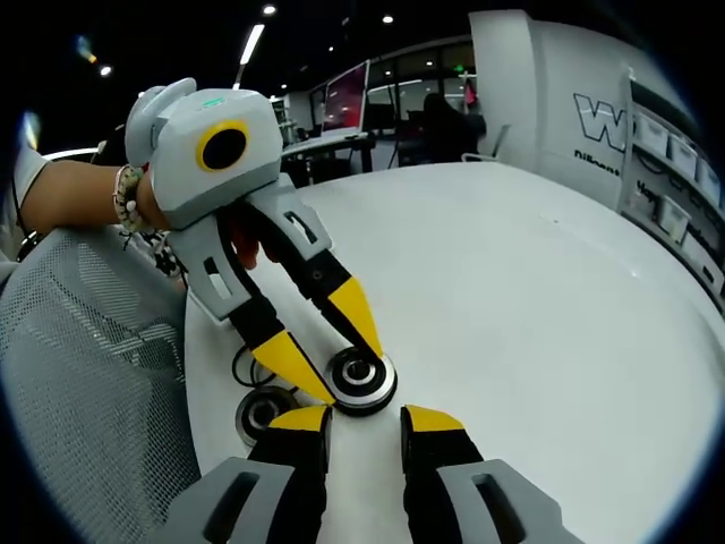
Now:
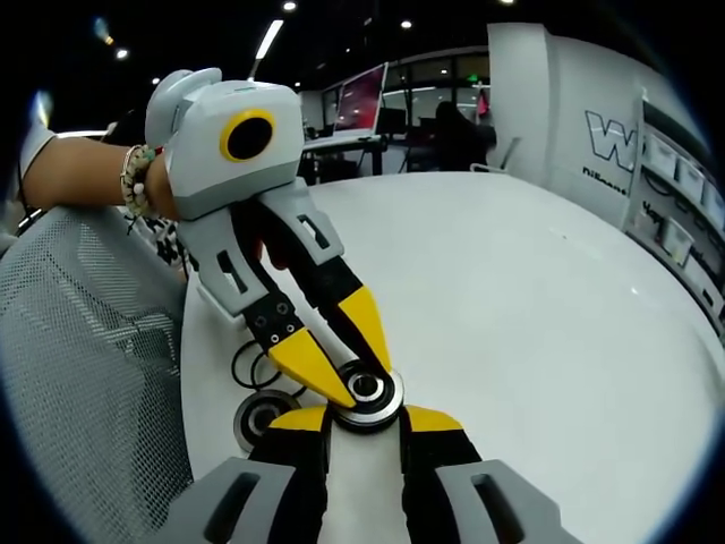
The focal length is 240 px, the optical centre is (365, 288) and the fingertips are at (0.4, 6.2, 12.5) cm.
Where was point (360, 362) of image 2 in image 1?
[354, 349]
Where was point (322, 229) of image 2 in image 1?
[309, 224]
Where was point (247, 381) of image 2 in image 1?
[247, 379]
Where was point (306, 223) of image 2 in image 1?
[293, 220]
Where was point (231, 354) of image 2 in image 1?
[232, 354]
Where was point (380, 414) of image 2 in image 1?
[373, 396]
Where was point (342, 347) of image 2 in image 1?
[336, 335]
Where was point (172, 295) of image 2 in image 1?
[173, 305]
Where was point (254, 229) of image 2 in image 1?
[242, 231]
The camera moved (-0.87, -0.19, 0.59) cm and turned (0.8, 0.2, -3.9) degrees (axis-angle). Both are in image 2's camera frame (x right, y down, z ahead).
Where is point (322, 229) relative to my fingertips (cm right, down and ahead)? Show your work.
Match in image 1: (309, 224)
Lens distortion: small
Without the rotation = (309, 224) rotated by (-0.8, -0.2, 3.9) degrees = (313, 224)
Disparity in x = 313 − 322 = -9 px, too small to triangulate
Estimated depth ≈ 13.4 cm
Right of the camera = (x − centre x) × depth / focal length = (322 − 365) × 13.4 / 240 = -2.4 cm
Down from the camera = (y − centre y) × depth / focal length = (229 − 288) × 13.4 / 240 = -3.3 cm
From the fingertips = (right, down, depth) − fingertips = (-2.4, -3.3, 13.4) − (0.4, 6.2, 12.5) = (-2.8, -9.5, 0.9) cm
Is that point where the fingertips would close? no
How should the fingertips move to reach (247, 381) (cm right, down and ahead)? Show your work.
Match in image 1: (247, 379)
Lens distortion: too large to triangulate
Estimated depth ≈ 14.2 cm
Right of the camera ≈ -8.1 cm
Down from the camera ≈ 6.4 cm
From the fingertips = (right, down, depth) − fingertips = (-8.1, 6.4, 14.2) − (0.4, 6.2, 12.5) = (-8.5, 0.2, 1.7) cm
Is that point where the fingertips would close? no
